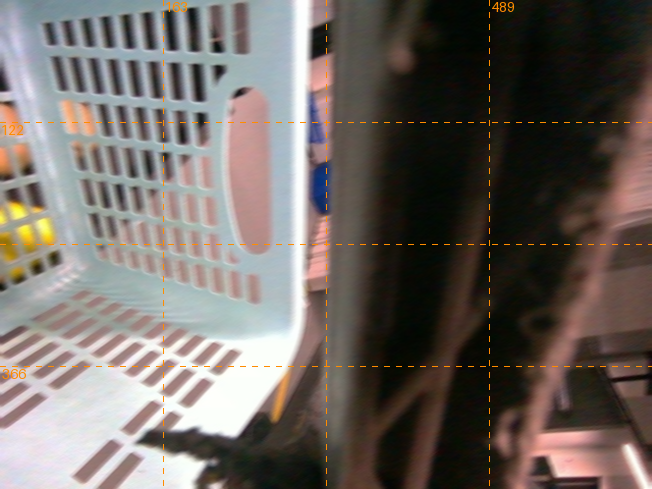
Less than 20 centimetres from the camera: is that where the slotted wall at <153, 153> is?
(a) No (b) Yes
(a)
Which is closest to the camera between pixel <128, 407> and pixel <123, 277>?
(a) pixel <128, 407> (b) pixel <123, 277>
(a)
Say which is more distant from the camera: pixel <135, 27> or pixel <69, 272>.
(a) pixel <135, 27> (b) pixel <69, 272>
(b)
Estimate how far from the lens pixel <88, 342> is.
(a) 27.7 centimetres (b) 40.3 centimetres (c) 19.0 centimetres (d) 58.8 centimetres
(a)
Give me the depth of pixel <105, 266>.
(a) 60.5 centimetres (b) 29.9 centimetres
(b)
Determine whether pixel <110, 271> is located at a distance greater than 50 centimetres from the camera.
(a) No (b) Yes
(a)
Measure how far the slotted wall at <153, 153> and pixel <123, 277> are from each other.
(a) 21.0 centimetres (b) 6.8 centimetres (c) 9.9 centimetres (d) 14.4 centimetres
(c)
